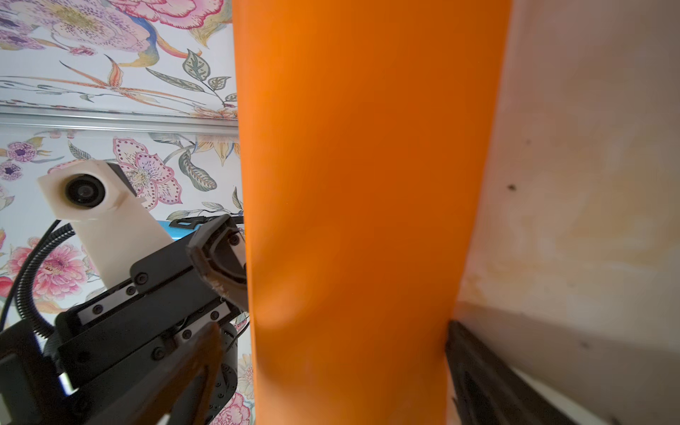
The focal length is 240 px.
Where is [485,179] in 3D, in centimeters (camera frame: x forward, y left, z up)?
(7.7, -4.9, 0.7)

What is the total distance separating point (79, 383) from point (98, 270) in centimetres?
6.1

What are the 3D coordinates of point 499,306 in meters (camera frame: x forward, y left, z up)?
(0.076, -0.054, -0.031)

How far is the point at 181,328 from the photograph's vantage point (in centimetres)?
15.8

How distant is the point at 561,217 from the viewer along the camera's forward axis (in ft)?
0.198

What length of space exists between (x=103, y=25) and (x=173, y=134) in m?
0.357

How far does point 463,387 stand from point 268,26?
0.400 ft

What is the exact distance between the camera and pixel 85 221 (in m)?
0.154

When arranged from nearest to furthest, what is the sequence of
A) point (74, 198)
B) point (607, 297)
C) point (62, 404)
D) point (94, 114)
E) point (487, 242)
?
point (607, 297) < point (487, 242) < point (62, 404) < point (74, 198) < point (94, 114)

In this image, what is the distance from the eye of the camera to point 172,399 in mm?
70

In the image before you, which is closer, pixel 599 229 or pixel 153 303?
pixel 599 229

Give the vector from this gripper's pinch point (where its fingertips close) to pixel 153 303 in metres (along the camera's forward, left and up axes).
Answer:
(0.058, 0.116, -0.010)

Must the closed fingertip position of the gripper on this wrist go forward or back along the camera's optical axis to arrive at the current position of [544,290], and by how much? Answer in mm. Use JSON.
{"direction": "back", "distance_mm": 31}

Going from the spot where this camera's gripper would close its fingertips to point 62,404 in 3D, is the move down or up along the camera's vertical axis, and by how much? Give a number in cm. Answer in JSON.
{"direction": "down", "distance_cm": 4.8}

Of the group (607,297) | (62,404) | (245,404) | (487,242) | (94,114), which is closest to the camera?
(607,297)

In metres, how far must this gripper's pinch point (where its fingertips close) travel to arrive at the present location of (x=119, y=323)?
0.144

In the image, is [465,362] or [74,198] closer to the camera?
[465,362]

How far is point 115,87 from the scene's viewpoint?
390 millimetres

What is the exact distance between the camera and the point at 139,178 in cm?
55.1

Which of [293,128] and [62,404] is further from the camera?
[62,404]

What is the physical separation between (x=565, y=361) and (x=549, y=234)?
0.030 m

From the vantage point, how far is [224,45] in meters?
0.280

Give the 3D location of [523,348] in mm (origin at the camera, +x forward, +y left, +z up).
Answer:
(70, -57, -40)

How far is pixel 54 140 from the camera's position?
0.497m

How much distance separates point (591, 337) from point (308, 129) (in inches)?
3.28

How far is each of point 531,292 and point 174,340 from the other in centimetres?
19.1

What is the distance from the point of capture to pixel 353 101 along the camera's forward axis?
0.199ft
